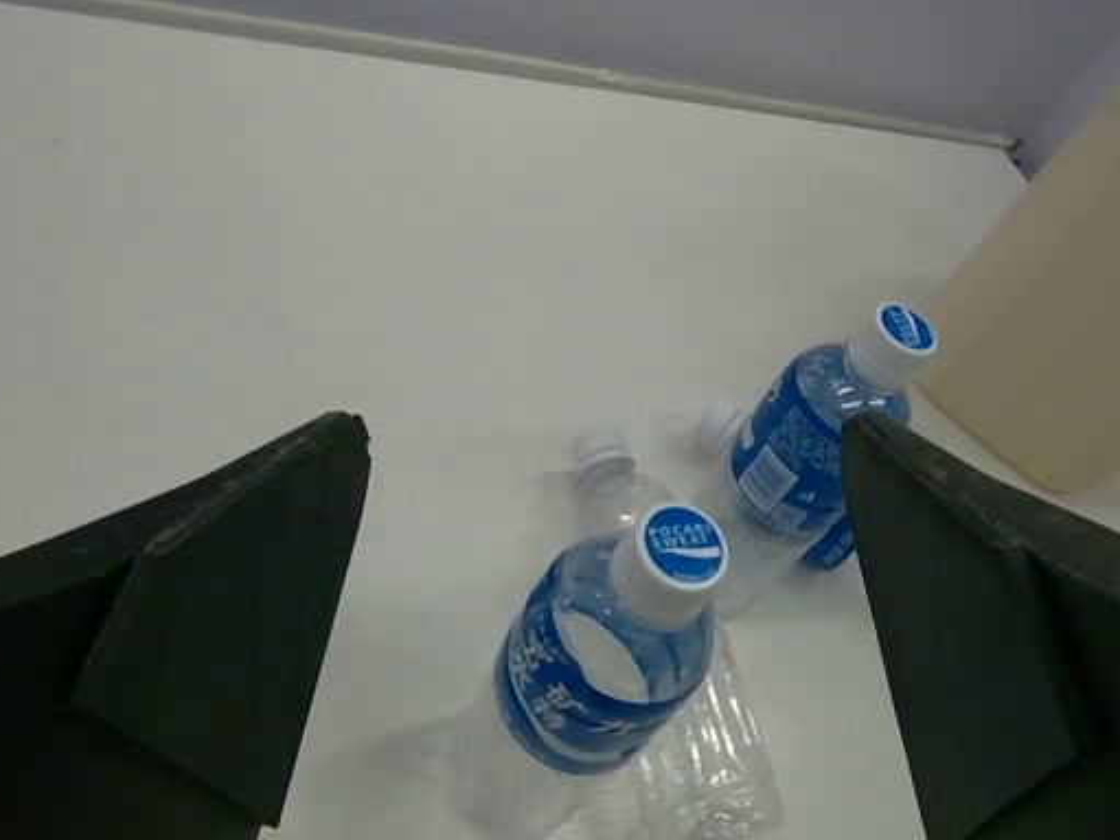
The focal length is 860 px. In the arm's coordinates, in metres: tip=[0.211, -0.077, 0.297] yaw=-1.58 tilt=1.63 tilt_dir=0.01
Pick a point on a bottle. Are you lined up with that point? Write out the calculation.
Bottle: at (610, 643)
Where the gripper would land if lowered straight down: (377, 820)
Gap right in the image ≈ 0.044 m
Gap up in the image ≈ 0.015 m
Image right, in the arm's axes = (cos(yaw), sin(yaw)) = (cos(-1.58), sin(-1.58)) = (-0.009, -1.000)
Image up, in the arm's axes = (-sin(yaw), cos(yaw)) = (1.000, -0.009)
Move = gap right × image right + gap up × image up = 0.044 × (-0.009, -1.000) + 0.015 × (1.000, -0.009) = (0.015, -0.044) m
Target = tip + move = (0.211, -0.077) + (0.015, -0.044) = (0.226, -0.121) m
Length of the move = √(0.015² + (-0.044)²) = 0.046 m
Lined up (within 0.02 m)? 0.046 ≥ 0.02, so no
